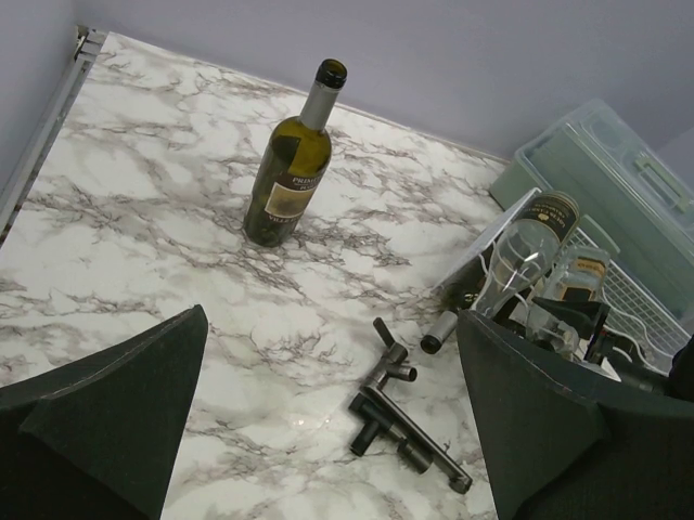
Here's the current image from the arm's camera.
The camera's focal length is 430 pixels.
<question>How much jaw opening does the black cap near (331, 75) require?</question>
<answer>2.7 cm</answer>
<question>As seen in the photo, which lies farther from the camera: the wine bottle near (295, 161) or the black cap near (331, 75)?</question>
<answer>the wine bottle</answer>
